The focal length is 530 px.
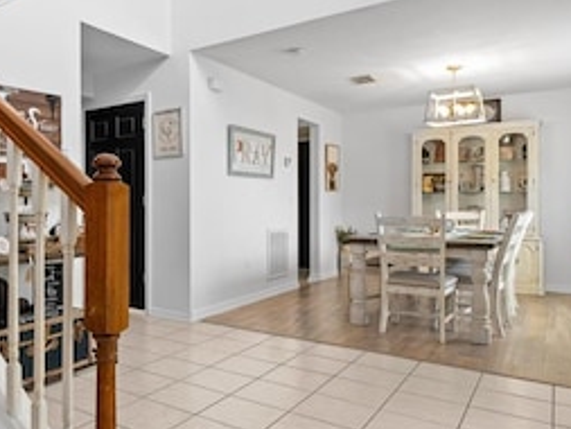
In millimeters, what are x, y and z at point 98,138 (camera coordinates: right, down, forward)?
(-1910, -771, 5080)

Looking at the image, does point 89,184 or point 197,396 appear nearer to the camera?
point 89,184

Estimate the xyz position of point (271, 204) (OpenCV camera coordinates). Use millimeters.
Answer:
(-238, -118, 6020)

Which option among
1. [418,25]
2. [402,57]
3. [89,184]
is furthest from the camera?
[402,57]

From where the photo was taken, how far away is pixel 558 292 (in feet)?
23.0

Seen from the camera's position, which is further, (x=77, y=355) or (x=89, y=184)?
(x=77, y=355)

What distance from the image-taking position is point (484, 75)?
20.1 feet

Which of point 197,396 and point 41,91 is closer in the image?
point 197,396

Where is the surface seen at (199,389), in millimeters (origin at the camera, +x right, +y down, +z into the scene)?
(-507, 968, 2956)

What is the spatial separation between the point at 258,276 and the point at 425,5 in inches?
115

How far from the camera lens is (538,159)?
6989mm

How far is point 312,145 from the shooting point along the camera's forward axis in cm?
734

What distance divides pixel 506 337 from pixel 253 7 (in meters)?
3.14

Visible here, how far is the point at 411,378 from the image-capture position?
344 cm

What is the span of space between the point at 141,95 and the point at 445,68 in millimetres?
2916

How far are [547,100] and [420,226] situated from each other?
3497 mm

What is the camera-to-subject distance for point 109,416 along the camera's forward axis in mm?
1166

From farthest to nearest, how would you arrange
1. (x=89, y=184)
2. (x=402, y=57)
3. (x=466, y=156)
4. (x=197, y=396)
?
(x=466, y=156), (x=402, y=57), (x=197, y=396), (x=89, y=184)

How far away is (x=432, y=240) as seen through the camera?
4.38 meters

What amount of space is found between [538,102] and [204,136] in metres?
4.27

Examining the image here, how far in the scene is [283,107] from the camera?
626cm

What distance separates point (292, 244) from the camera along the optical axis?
645 centimetres

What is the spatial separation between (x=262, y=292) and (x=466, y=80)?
9.88 feet
